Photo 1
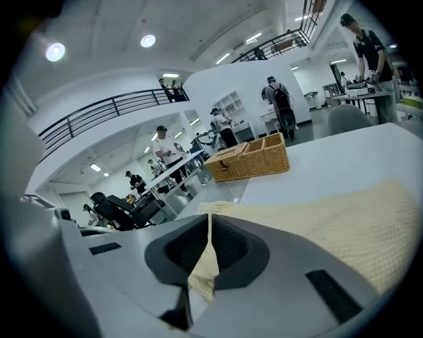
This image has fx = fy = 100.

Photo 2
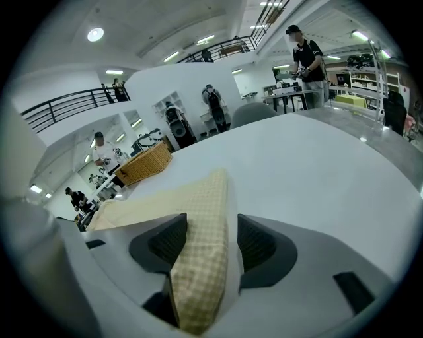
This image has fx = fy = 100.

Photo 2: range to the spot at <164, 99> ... 296.8 cm
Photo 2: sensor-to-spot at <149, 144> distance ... 294.8 cm
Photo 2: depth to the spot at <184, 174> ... 27.5 cm
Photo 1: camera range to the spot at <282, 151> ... 24.4 cm
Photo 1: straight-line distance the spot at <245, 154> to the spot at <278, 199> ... 16.1 cm
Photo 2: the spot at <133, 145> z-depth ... 274.5 cm
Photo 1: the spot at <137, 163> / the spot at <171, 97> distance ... 501.3 cm
